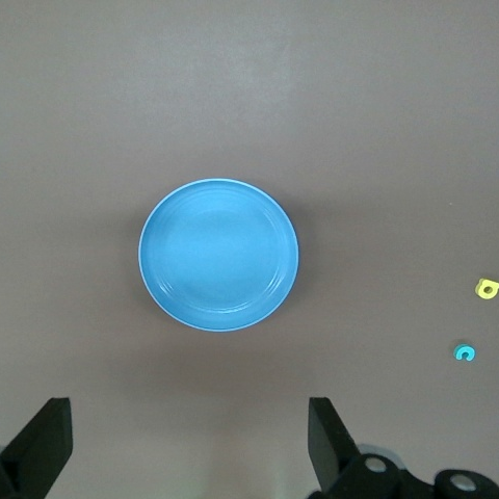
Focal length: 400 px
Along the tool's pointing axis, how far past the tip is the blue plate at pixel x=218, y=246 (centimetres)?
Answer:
Approximately 35.6 cm.
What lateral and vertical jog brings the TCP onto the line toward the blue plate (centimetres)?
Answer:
Right 1.3 cm, then up 4.0 cm.
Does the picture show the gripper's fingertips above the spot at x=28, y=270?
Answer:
No.
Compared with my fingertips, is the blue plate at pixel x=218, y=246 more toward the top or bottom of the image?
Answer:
Top.
